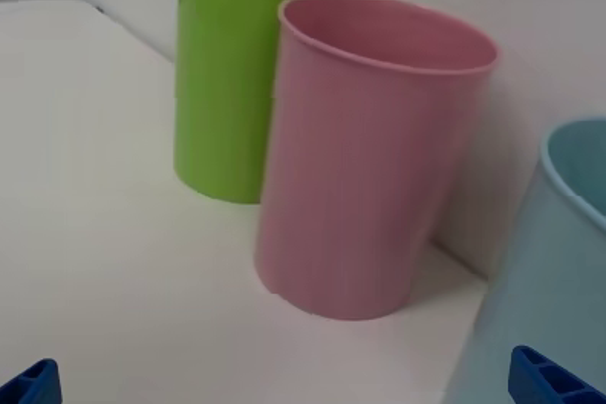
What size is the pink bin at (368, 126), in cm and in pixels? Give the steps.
Real size ≈ 26.4 cm
Edges: (360, 319), (392, 2)
Size in the image = sqrt((392 - 360)^2 + (319 - 2)^2) = 319 px
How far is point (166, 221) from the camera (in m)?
0.577
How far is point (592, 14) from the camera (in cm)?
44.0
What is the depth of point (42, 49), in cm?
87.7
